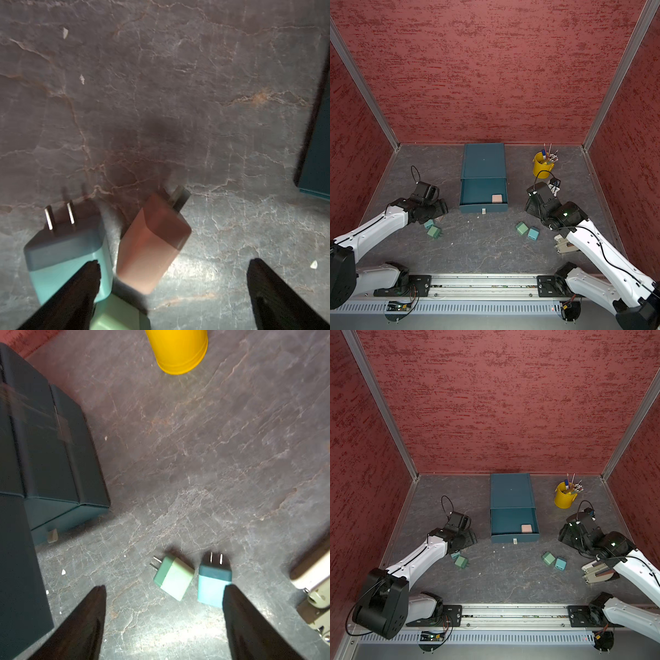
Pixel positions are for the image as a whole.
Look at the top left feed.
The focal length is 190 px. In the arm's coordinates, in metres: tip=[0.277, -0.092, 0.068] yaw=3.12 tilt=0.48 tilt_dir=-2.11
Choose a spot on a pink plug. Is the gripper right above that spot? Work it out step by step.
Pink plug: at (153, 243)
Spot straight below the gripper: (167, 253)
Gap right in the image ≈ -0.008 m
Gap up in the image ≈ 0.007 m
Image right, in the arm's axes = (cos(yaw), sin(yaw)) = (cos(3.12), sin(3.12)) = (-1.000, 0.022)
Image up, in the arm's axes = (-sin(yaw), cos(yaw)) = (-0.022, -1.000)
Move = gap right × image right + gap up × image up = -0.008 × (-1.000, 0.022) + 0.007 × (-0.022, -1.000) = (0.008, -0.007) m
Target = tip + move = (0.277, -0.092) + (0.008, -0.007) = (0.285, -0.099) m
Length of the move = √(0.008² + (-0.007)²) = 0.011 m
Lined up (within 0.02 m)? 0.011 < 0.02, so yes
